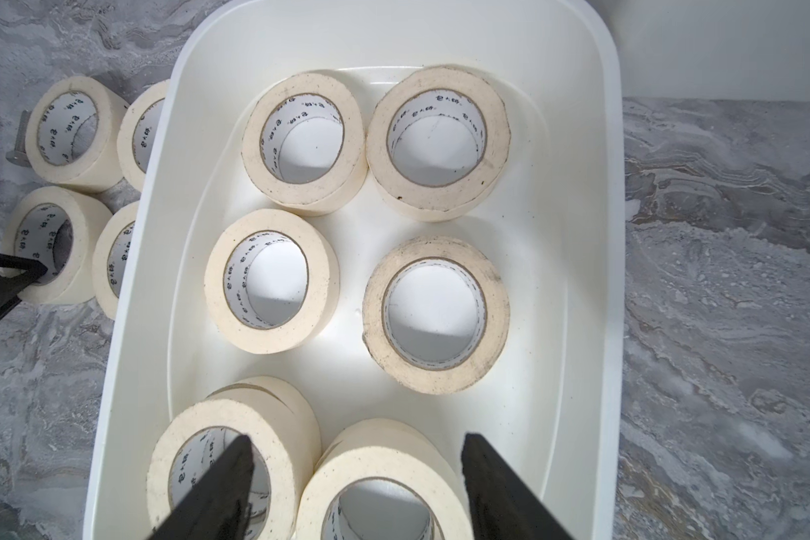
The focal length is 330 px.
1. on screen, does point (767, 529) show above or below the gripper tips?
below
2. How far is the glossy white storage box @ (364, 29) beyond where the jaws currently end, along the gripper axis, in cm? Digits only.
30.0
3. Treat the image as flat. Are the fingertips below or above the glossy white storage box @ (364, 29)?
below
